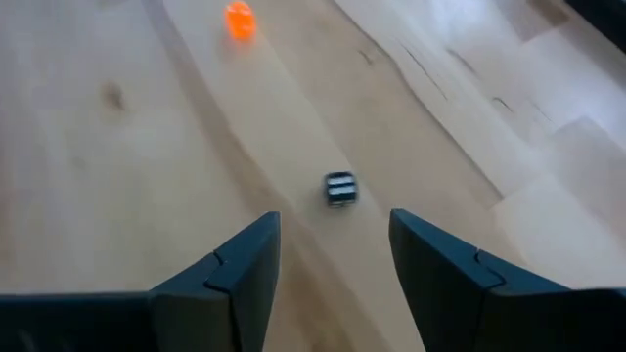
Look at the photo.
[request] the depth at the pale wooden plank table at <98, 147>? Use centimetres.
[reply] 16.4
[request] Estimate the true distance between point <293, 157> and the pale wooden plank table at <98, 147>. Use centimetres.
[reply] 10.2
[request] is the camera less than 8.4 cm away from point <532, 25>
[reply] No.
